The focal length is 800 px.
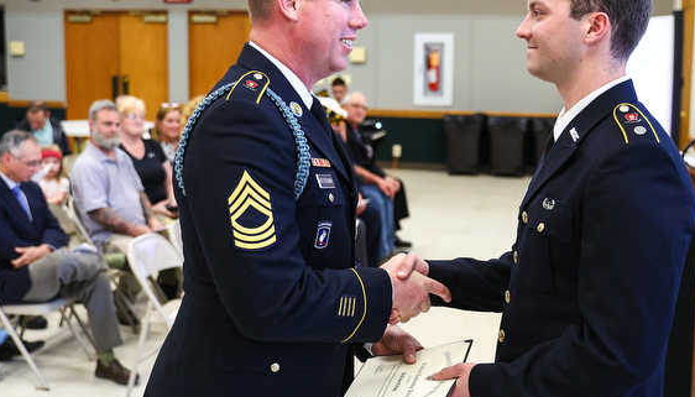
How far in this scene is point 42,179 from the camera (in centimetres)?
647

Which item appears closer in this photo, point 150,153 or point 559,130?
point 559,130

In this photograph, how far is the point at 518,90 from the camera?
12.4m

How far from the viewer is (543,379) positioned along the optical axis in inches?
54.0

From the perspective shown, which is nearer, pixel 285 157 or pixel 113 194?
pixel 285 157

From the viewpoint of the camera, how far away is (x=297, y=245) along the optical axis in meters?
1.50

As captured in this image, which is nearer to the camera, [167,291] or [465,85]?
[167,291]

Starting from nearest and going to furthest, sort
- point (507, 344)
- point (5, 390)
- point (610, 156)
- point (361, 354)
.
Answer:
point (610, 156) < point (507, 344) < point (361, 354) < point (5, 390)

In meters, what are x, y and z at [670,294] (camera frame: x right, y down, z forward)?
(0.54, 0.16, 1.32)

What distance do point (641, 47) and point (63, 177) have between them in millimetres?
5019

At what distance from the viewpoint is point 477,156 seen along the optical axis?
1230cm

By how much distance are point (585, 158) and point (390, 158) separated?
1200cm

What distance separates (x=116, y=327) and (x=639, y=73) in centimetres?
416

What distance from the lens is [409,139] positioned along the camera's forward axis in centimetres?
1292

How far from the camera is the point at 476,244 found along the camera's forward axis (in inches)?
292

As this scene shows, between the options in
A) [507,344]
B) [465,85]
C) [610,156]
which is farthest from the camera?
[465,85]

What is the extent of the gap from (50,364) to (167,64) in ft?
31.4

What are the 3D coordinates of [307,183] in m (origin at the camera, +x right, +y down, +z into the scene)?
(-0.08, -0.03, 1.53)

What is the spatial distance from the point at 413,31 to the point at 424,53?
399 millimetres

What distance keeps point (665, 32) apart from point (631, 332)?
511 cm

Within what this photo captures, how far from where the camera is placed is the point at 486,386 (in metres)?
1.45

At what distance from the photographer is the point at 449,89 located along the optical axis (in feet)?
41.7

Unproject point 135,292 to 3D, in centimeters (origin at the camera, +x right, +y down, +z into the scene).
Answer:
(-144, 64, 551)
